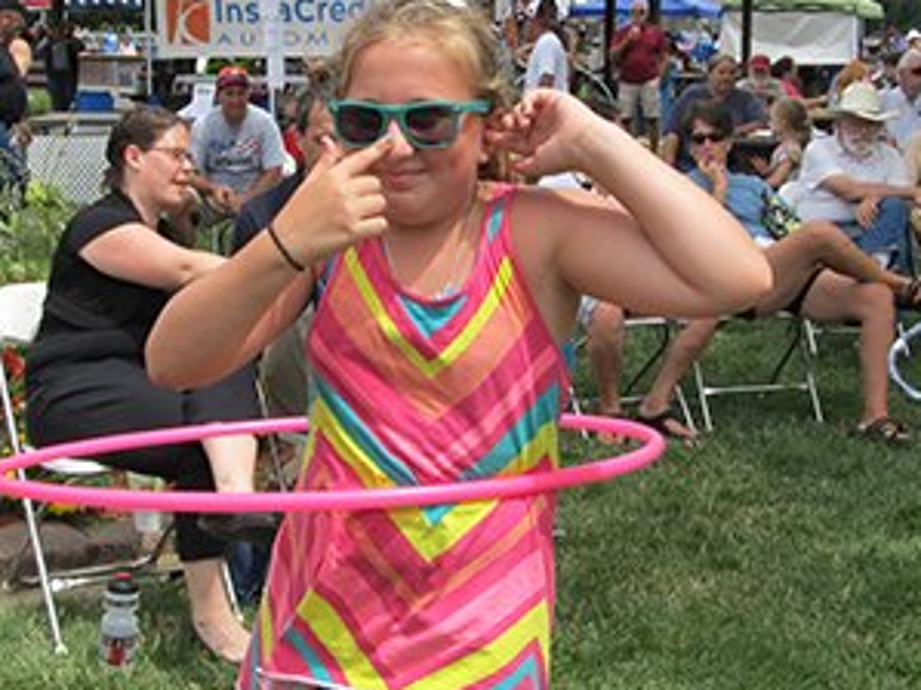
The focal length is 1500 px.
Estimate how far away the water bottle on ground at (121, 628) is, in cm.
452.3
